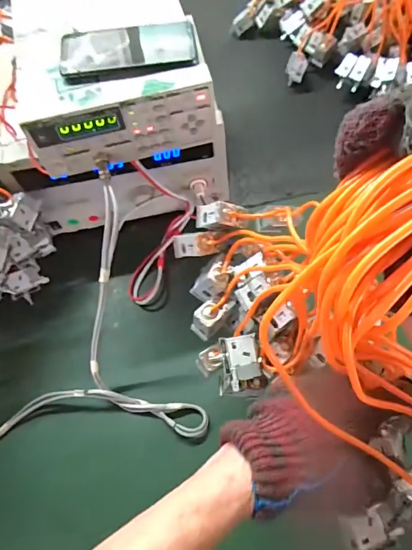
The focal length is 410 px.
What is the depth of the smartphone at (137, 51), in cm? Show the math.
Edge pixels: (60, 58), (196, 43)
Actual size across the view: about 16.0 cm
Size in pixels = sqrt((196 - 60)^2 + (58 - 43)^2) = 137 px
Distance = focal length * actual size / size in pixels = 410 * 16.0 / 137 = 47.9 cm
